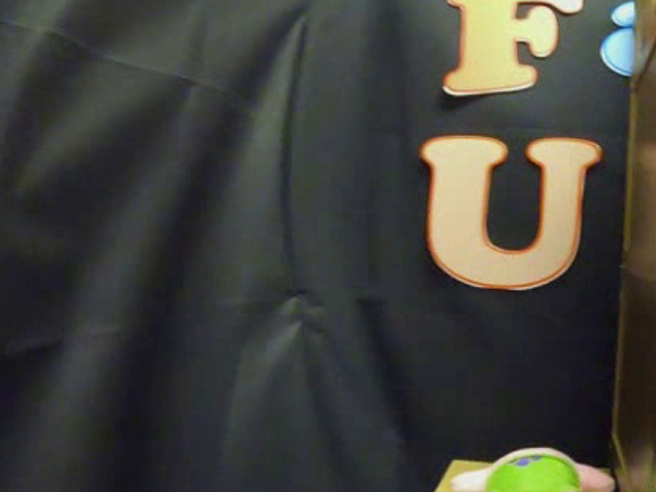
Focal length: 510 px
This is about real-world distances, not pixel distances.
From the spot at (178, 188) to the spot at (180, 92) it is 17.1cm.
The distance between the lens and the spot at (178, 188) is 80.6cm.
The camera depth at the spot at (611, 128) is 81.8cm.
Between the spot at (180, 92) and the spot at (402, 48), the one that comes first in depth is the spot at (180, 92).
